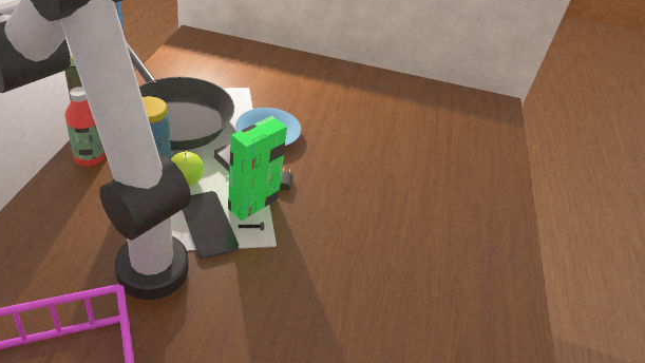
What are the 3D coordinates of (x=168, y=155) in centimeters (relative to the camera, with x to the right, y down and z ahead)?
(-29.7, -4.9, 101.2)

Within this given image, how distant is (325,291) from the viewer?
2.943 ft

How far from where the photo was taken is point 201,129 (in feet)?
3.777

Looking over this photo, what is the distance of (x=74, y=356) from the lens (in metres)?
0.748

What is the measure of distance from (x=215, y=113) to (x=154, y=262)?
19.03 inches

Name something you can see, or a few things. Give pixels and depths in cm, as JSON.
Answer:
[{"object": "phone", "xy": [209, 226], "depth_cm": 94.7}, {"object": "pan", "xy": [188, 106], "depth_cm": 120.7}, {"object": "bottle", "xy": [82, 130], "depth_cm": 96.9}]

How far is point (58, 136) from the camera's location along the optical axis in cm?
148.7

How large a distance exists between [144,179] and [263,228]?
29.9cm

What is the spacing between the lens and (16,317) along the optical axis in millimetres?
703

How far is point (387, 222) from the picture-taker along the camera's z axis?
1.036 m

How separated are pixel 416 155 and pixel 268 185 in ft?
1.246

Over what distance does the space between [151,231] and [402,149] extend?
633 millimetres

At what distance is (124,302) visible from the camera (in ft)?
2.380

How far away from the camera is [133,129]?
2.213 ft

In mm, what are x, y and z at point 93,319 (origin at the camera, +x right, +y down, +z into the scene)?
(-333, 201, 768)
